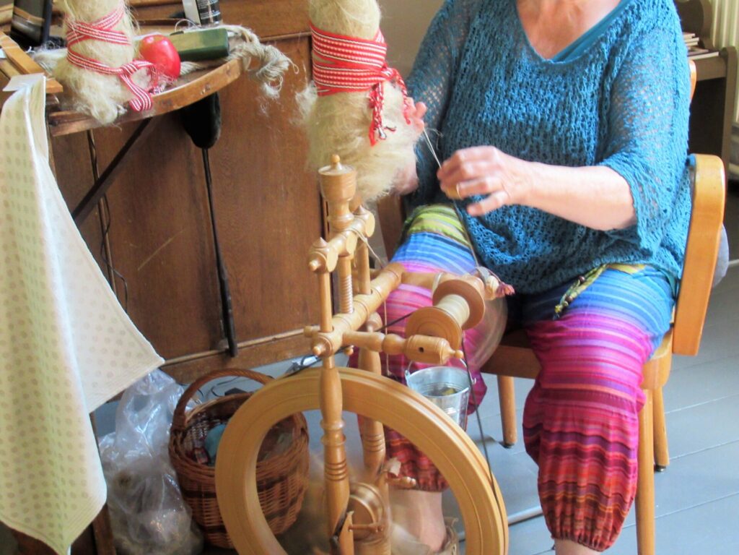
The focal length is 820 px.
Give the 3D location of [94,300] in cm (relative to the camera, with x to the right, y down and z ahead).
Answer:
(-38, 3, 114)

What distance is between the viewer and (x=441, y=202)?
1454 mm

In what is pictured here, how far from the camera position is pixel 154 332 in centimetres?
205

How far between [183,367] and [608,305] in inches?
48.8

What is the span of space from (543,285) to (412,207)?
0.29 m

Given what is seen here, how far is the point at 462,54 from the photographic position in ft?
4.60

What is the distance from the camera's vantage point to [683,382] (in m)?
2.01

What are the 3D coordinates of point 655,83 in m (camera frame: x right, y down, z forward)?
(0.43, -0.29, 1.23)

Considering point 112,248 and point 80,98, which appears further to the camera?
point 112,248

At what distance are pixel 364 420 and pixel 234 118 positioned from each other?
1.10 meters

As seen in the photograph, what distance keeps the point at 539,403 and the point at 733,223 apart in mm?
1935

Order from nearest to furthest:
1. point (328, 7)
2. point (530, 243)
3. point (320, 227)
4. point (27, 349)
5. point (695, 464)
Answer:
1. point (328, 7)
2. point (27, 349)
3. point (530, 243)
4. point (695, 464)
5. point (320, 227)

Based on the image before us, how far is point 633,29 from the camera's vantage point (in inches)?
49.8

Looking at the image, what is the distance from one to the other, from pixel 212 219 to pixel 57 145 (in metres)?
0.38

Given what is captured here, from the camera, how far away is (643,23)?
1267 millimetres

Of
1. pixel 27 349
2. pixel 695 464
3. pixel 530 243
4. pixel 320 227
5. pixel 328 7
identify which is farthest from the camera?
pixel 320 227

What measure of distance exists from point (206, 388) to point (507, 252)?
1.02 meters

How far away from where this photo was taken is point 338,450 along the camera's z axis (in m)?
0.99

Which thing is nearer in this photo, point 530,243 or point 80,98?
point 80,98

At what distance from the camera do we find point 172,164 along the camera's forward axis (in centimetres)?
193

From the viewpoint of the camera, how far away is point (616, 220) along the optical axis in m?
1.18

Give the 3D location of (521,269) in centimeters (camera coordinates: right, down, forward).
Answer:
(25, -1, 134)
